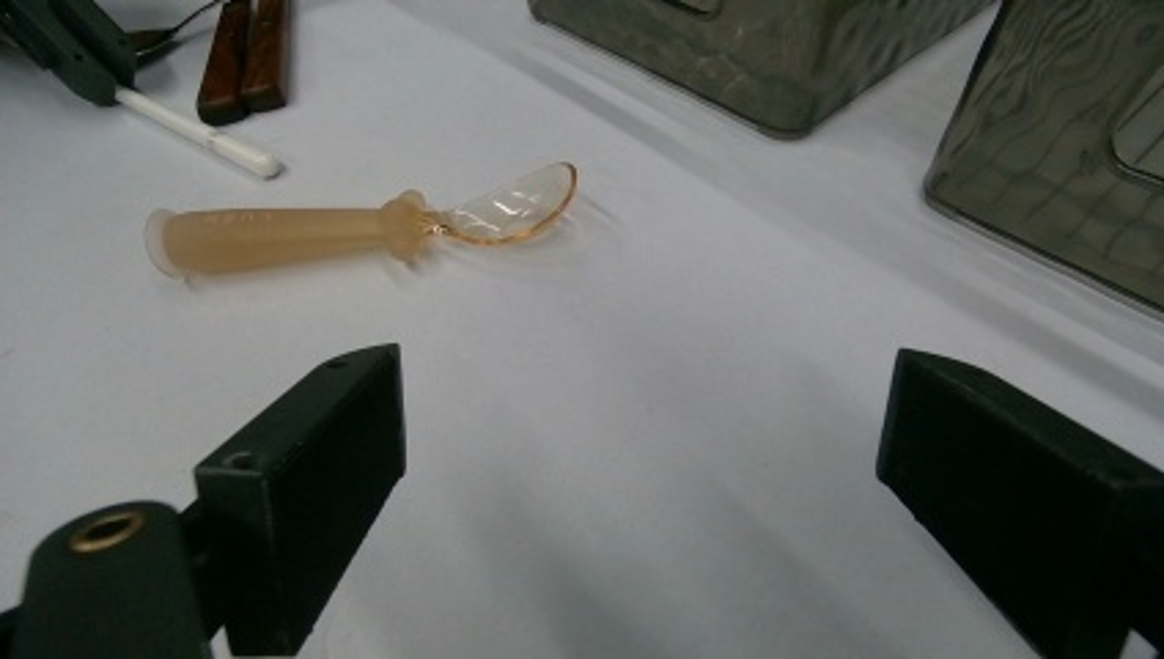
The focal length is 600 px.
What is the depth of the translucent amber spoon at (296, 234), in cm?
18.1
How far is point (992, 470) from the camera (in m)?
0.07
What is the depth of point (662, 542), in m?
0.13
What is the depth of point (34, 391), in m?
0.17
